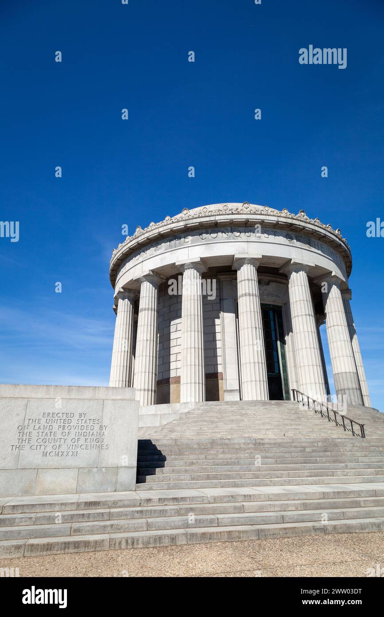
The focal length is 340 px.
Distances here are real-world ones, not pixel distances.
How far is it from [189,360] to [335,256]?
15582mm

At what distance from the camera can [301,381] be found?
2314cm

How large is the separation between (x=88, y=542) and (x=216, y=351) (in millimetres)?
20941

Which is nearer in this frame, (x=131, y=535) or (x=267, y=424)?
(x=131, y=535)

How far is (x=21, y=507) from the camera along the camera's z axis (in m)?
7.08

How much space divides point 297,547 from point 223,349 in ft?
67.2

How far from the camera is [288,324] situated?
28031mm

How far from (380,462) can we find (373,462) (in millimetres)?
387

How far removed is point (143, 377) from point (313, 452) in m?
14.2

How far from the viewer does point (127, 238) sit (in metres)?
29.5

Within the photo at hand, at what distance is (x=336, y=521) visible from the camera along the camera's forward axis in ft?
23.3

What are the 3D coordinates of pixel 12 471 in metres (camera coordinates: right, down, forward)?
(-4.51, 4.09, 8.45)

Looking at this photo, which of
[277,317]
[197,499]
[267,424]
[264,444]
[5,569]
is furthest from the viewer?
[277,317]

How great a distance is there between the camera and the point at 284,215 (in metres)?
25.3

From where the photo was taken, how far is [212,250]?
24.8 metres

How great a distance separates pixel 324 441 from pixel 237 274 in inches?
538

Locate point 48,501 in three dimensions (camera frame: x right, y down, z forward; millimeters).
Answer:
(-3143, 4231, 7367)

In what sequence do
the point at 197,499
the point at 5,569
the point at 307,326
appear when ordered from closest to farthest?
1. the point at 5,569
2. the point at 197,499
3. the point at 307,326

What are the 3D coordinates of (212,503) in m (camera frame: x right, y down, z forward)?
(0.48, 4.54, 7.85)

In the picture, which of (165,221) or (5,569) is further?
(165,221)

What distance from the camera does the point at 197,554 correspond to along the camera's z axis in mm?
5547

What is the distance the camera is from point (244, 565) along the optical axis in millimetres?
5008

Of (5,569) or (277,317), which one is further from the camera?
(277,317)
